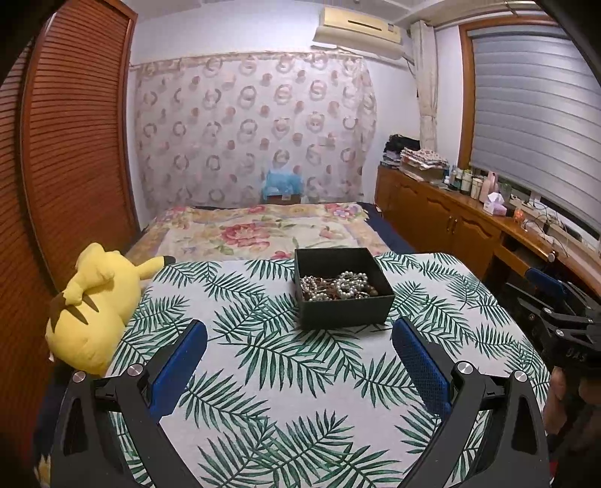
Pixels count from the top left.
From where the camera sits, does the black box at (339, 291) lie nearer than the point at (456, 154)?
yes
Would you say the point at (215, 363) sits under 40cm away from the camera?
yes
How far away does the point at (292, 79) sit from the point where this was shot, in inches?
64.6in
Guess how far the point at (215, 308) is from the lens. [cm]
33.5cm
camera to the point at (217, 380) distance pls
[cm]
23.4cm
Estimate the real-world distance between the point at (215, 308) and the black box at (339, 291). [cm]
19.2cm
